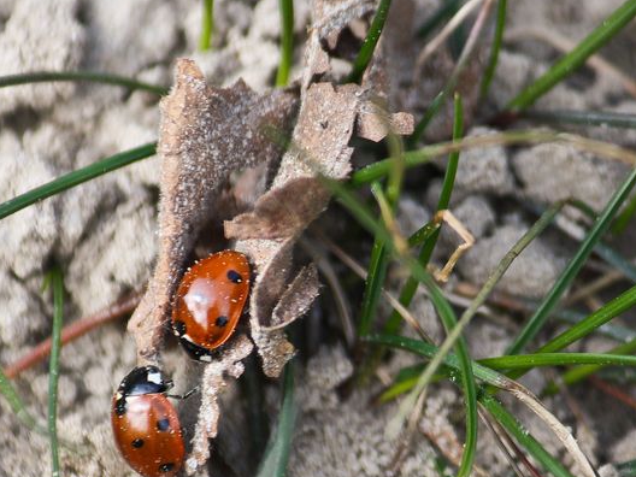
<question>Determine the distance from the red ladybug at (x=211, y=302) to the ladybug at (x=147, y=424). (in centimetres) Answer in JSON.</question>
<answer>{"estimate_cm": 0.9}</answer>
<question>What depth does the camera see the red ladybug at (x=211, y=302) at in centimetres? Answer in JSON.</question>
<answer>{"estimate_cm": 7.3}</answer>
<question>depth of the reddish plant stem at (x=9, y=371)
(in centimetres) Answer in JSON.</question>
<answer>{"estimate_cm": 7.9}</answer>
